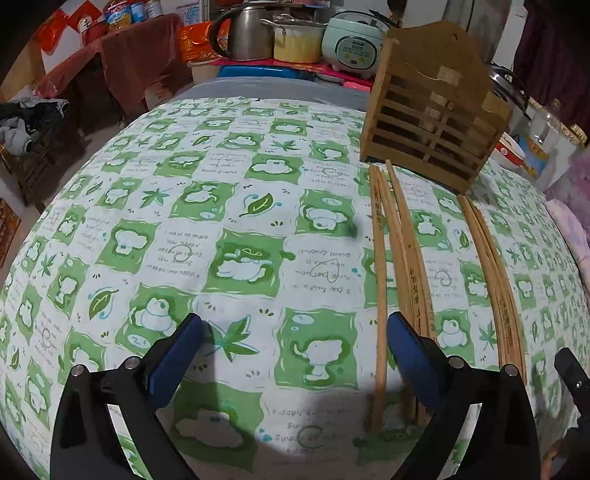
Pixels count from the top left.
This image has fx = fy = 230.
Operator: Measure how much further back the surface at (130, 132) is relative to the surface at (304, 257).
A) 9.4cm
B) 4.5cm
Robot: A
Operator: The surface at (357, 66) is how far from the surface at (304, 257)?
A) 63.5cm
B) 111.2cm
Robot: A
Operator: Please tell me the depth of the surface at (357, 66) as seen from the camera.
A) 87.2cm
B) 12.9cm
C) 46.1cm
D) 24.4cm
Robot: C
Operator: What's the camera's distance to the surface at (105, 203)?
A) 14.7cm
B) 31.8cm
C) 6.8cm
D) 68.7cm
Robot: A
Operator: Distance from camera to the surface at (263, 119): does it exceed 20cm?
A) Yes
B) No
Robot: A
